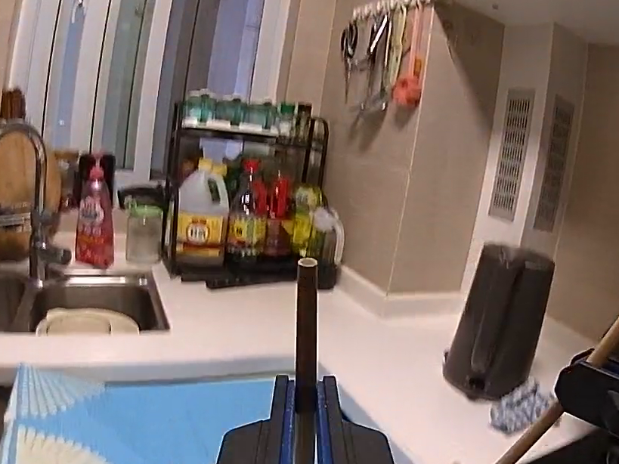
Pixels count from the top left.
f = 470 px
Which side should I shove the black kettle from, left or right, so it slides out of the frame across the more distant side edge? Right.
Which side of the image, right or left, is farther from the black kettle? Left.
